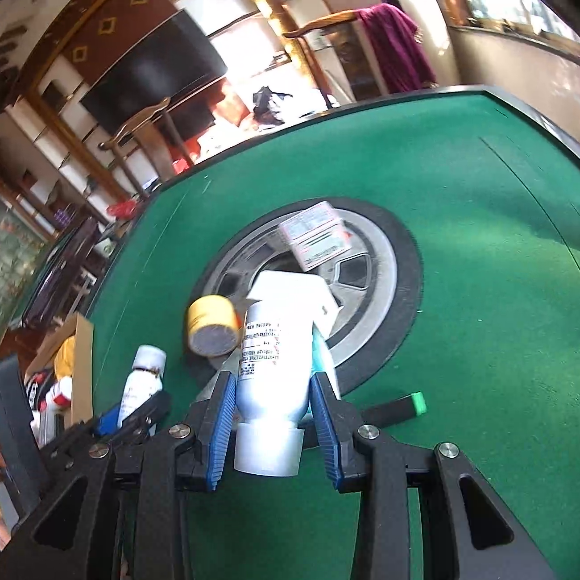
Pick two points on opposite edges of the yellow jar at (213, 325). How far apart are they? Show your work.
Real span ≈ 5.7 cm
Edges: (213, 294), (213, 358)
Span in pixels = 358 − 294 = 64 px
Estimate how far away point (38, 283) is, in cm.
127.9
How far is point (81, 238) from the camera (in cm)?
147.6
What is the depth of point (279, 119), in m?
1.463
